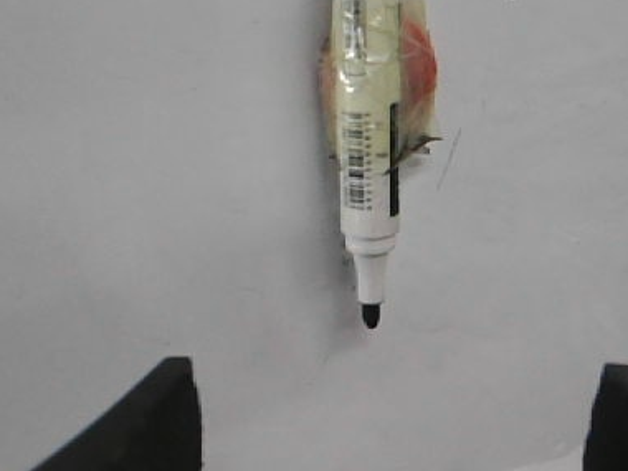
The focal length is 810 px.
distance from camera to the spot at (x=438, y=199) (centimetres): 22
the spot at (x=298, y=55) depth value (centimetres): 21
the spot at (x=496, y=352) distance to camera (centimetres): 23
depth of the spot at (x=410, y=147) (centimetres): 20
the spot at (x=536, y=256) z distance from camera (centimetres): 23
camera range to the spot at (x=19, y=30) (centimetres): 20
